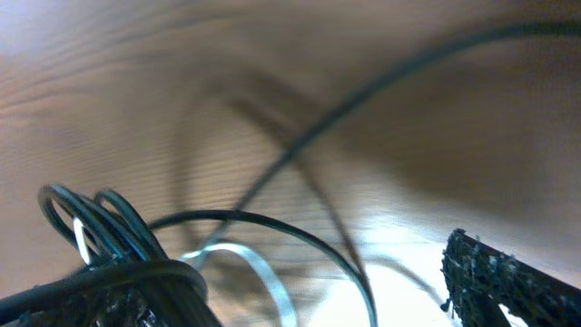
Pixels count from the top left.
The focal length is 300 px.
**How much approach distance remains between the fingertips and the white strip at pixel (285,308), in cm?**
4.8cm

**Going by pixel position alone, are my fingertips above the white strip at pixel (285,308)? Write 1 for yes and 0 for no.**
1

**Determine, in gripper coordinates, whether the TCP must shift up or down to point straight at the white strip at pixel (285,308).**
down

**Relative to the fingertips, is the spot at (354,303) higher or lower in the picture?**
lower

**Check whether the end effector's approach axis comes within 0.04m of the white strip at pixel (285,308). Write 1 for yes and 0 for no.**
0

